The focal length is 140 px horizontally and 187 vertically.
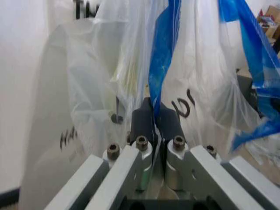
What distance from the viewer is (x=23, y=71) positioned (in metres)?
0.297

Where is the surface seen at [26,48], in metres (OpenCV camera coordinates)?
(-0.222, -0.086, 0.281)

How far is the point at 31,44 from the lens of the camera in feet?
0.923

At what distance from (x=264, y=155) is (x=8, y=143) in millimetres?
1172

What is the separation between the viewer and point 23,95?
1.045ft

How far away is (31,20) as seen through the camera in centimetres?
26.4

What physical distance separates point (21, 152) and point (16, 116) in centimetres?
9.7

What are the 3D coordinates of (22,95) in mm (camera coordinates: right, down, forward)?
(-261, -19, 317)

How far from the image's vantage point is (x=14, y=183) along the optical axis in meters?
0.422

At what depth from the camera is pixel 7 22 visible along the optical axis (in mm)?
252

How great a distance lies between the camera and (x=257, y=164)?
0.795 metres

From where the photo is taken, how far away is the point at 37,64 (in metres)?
0.304

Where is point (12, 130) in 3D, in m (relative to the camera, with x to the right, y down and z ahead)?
(-0.308, 0.044, 0.345)

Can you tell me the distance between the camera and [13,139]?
14.07 inches
